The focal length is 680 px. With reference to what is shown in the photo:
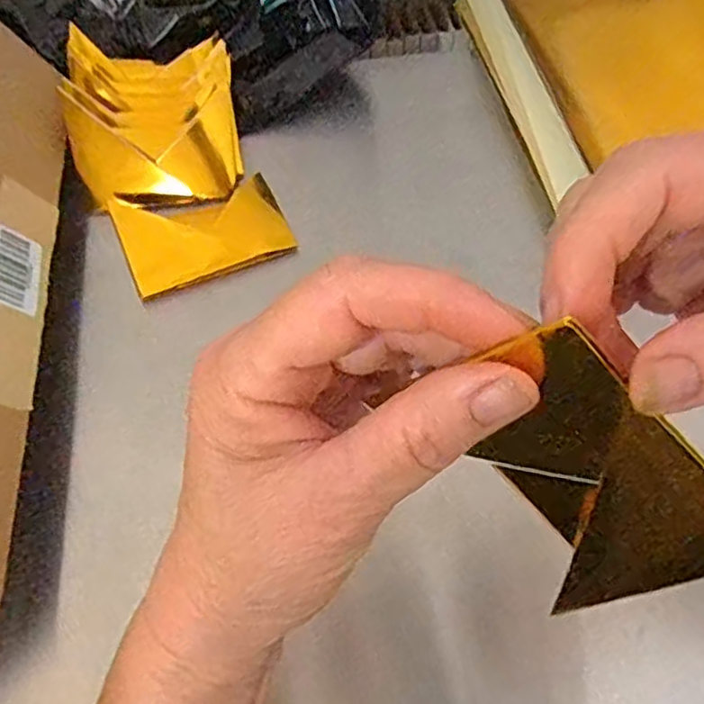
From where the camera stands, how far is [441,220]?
0.518 metres

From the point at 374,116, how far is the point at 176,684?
1.422ft

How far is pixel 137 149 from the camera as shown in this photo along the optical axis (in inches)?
16.85

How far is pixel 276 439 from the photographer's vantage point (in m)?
0.177

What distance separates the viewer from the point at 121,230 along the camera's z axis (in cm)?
41.8

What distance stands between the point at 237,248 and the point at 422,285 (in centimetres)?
27.9

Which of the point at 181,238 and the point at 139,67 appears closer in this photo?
the point at 181,238

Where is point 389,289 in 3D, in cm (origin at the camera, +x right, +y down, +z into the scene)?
(0.9, -1.5, 16.1)

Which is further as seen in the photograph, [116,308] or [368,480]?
[116,308]

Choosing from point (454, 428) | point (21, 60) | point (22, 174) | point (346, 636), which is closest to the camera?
point (454, 428)

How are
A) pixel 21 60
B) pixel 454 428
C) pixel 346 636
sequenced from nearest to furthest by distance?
1. pixel 454 428
2. pixel 21 60
3. pixel 346 636

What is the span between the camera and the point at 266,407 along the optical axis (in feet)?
0.573

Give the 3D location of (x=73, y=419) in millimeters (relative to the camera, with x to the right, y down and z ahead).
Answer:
(-164, 40, 401)

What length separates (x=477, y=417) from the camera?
0.520 ft

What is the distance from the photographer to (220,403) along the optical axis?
0.174 meters

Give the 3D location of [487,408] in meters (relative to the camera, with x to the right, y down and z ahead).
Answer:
(0.031, 0.013, 0.157)

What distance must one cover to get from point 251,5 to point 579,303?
0.434 meters

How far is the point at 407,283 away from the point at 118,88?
386mm

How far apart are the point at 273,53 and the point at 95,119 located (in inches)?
6.04

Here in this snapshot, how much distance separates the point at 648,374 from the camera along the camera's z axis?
14.9 centimetres

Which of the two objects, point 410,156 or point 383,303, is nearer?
point 383,303

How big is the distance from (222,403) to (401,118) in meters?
0.400

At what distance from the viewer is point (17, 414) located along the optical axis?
0.330m
